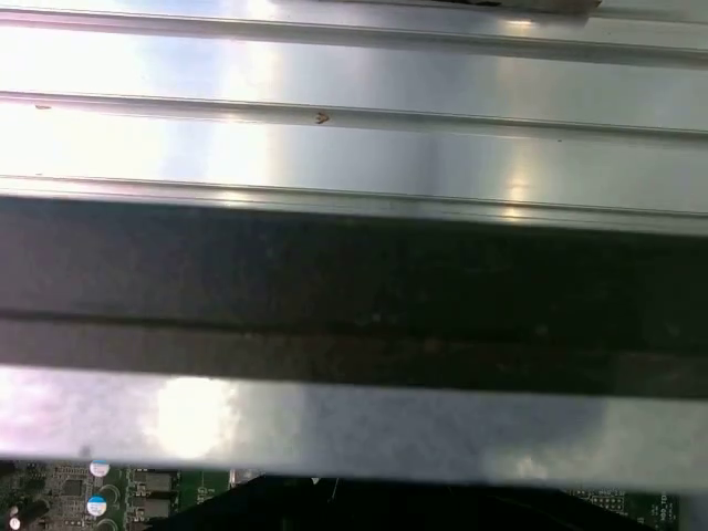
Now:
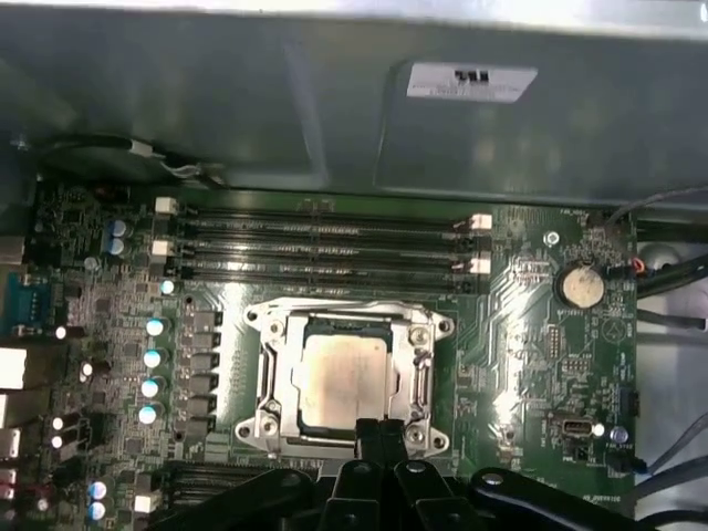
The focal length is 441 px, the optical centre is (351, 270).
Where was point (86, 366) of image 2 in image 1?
[12, 520]
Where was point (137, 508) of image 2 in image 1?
out of view
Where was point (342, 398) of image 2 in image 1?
out of view
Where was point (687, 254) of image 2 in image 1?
out of view
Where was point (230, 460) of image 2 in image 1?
out of view
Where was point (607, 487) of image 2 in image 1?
out of view
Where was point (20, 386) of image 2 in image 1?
out of view
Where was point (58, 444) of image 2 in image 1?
out of view
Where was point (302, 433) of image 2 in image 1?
out of view
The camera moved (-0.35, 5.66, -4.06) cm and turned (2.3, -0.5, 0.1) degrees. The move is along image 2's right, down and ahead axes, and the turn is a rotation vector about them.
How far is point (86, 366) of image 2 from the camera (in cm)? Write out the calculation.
Match in image 1: (12, 520)
Lens distortion: small
Corrected for the turn = (12, 520) rotated by (-2.3, 0.5, -0.1) degrees = (11, 543)
Parallax in y = 543 - 366 = 177 px
Pixels from centre = 543 - 270 = 273 px
Depth = (focal length · move down - pixels from centre · move ahead) / parallax = (441 · 5.66 - 273 · (-4.06)) / 177 = (2496.06 - (-1108.38)) / 177 = 3604.44 / 177 = 20.4 cm
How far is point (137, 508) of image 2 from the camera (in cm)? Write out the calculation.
Match in image 1: out of view, so can't triangulate
Estimated depth ≈ 19.1 cm
